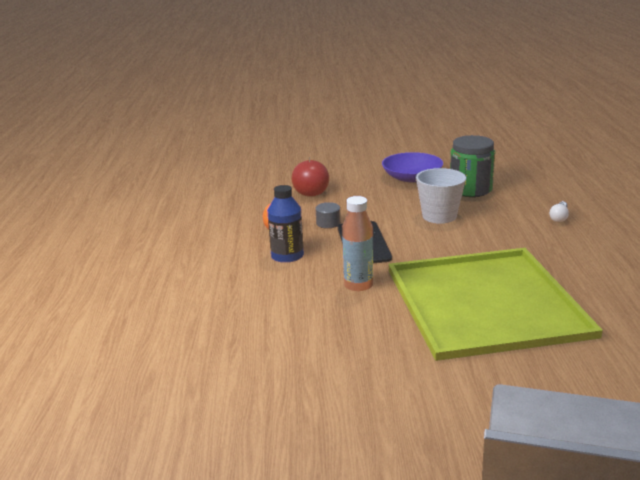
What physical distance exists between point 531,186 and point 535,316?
50.3cm

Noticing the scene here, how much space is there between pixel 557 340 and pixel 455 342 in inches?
5.36

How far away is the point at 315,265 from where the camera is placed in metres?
1.20

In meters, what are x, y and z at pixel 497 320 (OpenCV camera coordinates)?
(0.254, 0.115, 1.026)

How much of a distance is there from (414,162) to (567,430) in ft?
2.84

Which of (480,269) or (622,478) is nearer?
(622,478)

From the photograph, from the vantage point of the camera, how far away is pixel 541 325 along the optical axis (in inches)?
39.77

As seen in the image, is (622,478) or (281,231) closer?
(622,478)

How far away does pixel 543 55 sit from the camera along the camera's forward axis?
8.239ft

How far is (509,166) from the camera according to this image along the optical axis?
1573 millimetres

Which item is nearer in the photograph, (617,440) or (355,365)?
(617,440)

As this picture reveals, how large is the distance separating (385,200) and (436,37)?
1648 mm

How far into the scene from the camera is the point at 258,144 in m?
1.78

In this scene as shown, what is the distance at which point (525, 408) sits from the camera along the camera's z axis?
84.2 cm

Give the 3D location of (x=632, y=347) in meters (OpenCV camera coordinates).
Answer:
(0.418, 0.144, 0.960)

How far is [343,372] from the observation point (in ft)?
3.08

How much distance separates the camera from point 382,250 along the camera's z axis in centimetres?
122.4
